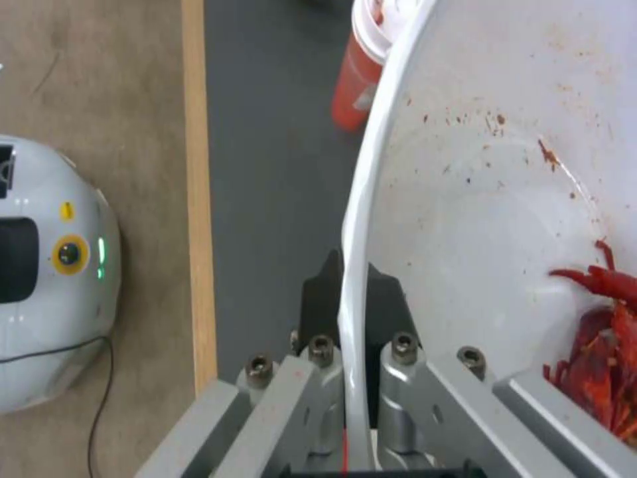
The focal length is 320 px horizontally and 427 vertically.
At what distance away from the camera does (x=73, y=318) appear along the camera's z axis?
2.889ft

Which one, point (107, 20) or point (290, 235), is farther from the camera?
point (107, 20)

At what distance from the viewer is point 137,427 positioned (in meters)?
1.10

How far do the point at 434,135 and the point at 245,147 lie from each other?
15.10 inches

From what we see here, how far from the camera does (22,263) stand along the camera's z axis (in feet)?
2.73

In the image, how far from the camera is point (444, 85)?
0.17m

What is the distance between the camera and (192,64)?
1.663 feet

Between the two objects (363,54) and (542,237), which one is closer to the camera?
(542,237)

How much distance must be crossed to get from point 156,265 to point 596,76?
127.5 centimetres

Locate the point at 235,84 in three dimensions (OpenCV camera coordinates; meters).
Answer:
(-0.136, -0.188, 0.518)

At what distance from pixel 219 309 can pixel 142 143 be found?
99.2cm

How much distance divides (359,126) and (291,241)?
7.51 inches

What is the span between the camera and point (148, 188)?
121.1 cm

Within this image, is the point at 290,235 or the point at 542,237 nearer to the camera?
the point at 542,237

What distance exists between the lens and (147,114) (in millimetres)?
1240

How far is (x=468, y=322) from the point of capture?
0.19 m

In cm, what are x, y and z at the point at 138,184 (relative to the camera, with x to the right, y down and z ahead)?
(-68.2, -15.3, 120.2)
